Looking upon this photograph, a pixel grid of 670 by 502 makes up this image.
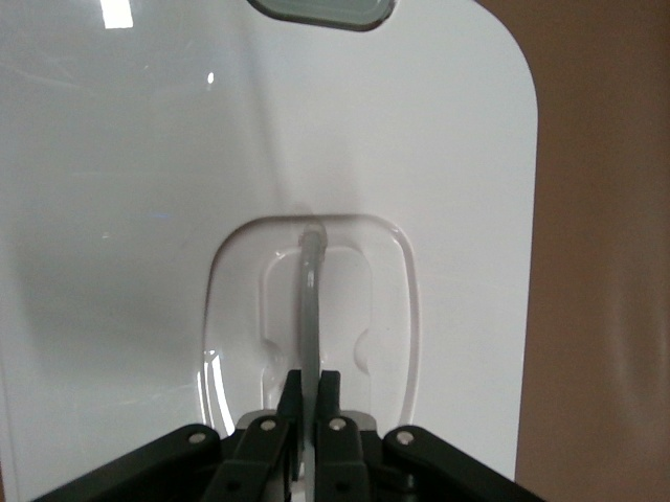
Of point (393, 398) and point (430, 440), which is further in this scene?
point (393, 398)

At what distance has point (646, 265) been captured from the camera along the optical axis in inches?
18.31

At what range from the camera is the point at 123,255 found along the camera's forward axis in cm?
13.7

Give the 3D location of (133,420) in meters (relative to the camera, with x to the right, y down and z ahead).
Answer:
(-0.072, 0.058, 0.141)

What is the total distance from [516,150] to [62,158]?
0.550 feet

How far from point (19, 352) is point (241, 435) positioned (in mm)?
73

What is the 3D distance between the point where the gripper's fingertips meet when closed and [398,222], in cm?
8.4

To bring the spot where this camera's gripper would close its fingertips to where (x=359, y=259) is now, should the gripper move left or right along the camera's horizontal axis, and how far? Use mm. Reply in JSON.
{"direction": "right", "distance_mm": 19}

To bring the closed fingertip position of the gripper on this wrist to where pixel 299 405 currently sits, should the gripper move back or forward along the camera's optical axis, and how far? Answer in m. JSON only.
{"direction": "back", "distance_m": 0.027}

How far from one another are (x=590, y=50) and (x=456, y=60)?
1.236ft

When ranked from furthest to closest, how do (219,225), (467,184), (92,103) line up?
1. (467,184)
2. (219,225)
3. (92,103)

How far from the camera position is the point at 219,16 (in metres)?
0.128

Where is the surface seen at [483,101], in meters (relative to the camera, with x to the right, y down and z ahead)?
(0.060, -0.063, 0.166)

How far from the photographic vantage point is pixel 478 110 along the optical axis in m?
0.166

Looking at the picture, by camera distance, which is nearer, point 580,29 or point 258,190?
point 258,190

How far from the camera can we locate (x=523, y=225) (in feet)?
0.588

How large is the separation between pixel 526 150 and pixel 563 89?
1.088 feet

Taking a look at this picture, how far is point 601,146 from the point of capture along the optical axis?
44.4cm

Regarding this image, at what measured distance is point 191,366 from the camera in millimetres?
149

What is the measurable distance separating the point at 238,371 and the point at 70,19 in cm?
12.1

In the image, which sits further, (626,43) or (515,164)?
(626,43)

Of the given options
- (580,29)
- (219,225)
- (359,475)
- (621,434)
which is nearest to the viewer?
(359,475)

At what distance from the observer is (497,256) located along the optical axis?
17.9 cm

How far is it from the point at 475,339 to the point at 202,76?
15.2 centimetres

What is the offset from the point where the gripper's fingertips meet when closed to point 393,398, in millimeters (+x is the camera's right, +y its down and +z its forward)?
(34, -1, 9)

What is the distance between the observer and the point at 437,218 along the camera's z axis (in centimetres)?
17.0

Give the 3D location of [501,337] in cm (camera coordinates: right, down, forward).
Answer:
(7.5, 3.7, 18.4)
